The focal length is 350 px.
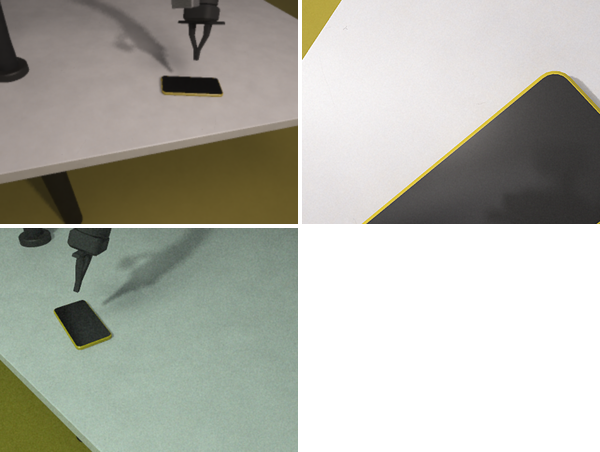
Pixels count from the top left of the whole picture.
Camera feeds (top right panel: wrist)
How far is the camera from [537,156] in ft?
0.568

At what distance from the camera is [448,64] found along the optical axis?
201 millimetres

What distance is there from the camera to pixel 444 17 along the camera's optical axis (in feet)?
0.673

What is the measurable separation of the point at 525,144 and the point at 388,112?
83mm

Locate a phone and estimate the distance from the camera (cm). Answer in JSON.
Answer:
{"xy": [516, 181], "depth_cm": 17.4}

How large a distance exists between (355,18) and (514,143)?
0.418 feet

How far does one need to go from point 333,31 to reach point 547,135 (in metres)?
0.148

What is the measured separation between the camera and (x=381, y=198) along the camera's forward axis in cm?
20.2

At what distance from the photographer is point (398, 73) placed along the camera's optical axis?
0.209 meters

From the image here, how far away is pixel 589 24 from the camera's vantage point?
18.2 cm

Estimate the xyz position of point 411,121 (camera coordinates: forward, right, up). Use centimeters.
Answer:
(20.3, -2.3, -0.6)

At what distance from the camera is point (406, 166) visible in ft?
0.658

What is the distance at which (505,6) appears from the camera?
0.641 ft

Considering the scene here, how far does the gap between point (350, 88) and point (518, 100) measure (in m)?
0.104

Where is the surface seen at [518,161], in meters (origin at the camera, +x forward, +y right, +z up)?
(0.175, 0.034, -0.025)
